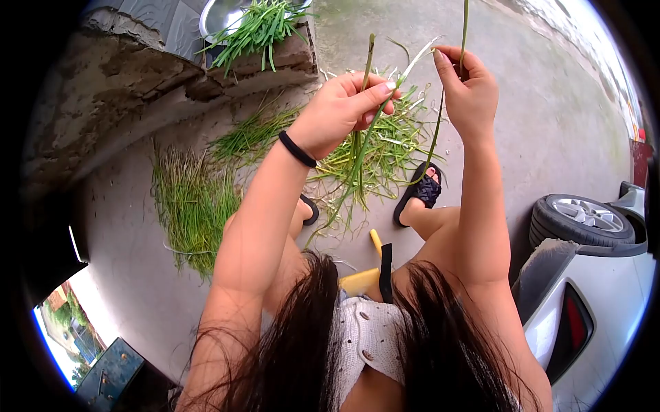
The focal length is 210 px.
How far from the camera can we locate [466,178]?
0.727 feet

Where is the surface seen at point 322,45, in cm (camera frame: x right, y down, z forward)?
(-6.1, -58.2, 59.8)

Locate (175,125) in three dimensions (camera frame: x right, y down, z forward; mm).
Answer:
(-734, -362, 680)

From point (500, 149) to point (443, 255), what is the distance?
70.9 cm

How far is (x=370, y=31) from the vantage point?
57.6 cm

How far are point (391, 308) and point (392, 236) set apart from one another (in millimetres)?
462

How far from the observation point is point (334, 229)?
2.564 ft

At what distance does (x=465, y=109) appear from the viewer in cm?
17.2

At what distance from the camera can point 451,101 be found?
0.181 meters

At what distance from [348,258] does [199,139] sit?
79.1 cm

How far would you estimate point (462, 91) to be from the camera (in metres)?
0.167

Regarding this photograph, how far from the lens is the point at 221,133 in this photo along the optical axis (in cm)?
69.7

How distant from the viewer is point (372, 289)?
1.741ft

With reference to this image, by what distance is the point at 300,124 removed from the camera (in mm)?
187

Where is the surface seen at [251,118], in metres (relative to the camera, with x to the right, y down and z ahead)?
(-0.321, -0.316, 0.668)
